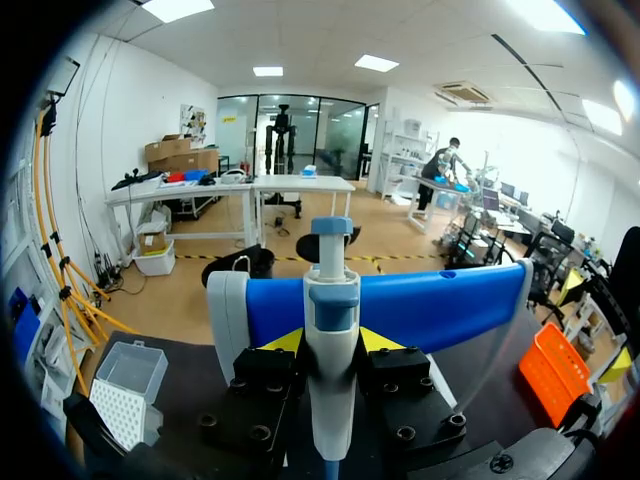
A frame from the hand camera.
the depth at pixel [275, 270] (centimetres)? I'd estimate 184.0 cm.
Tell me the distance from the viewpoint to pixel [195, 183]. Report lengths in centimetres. It's 139.0 cm away.
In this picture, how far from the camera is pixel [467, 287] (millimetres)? About 137 mm.
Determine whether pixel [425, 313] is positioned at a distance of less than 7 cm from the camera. No
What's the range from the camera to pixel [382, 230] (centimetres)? 283.5 cm, roughly.
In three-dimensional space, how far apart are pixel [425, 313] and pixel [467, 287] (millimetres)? Somewhere around 42 mm.
